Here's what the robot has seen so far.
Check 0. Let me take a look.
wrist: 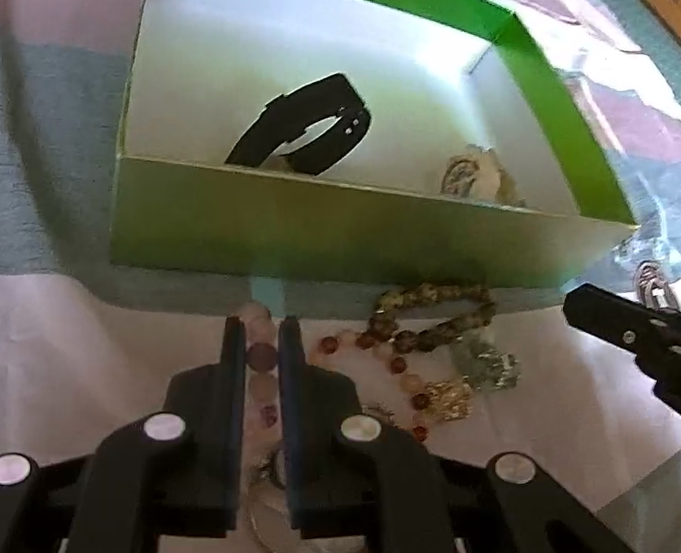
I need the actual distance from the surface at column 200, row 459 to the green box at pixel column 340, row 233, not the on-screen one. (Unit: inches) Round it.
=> About 5in
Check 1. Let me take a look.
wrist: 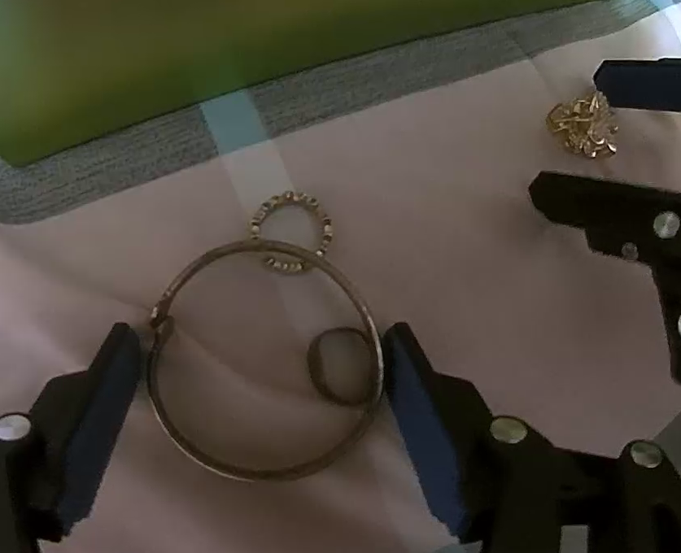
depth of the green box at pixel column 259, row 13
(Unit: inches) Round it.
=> About 4in
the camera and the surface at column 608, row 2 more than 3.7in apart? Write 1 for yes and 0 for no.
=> 1
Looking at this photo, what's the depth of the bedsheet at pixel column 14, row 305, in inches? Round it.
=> About 5in
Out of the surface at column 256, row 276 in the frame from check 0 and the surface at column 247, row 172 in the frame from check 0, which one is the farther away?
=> The surface at column 256, row 276 in the frame from check 0
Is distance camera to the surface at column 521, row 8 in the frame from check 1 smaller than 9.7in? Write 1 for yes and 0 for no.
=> 1
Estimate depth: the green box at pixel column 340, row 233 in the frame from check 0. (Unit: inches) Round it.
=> About 8in
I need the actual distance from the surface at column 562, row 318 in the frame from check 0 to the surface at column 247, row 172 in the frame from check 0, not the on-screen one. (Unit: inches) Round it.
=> About 9in
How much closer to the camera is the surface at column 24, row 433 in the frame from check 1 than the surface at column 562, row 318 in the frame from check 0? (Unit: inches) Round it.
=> 9in
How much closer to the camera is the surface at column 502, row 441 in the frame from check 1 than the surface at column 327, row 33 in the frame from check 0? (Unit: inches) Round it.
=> 10in
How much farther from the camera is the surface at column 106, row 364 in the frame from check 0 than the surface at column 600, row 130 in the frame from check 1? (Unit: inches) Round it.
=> 1in
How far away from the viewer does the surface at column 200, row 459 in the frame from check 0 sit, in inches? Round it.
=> About 3in
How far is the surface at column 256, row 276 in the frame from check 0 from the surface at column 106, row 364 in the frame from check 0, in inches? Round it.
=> About 3in
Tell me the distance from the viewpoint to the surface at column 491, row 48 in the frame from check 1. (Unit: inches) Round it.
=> About 6in
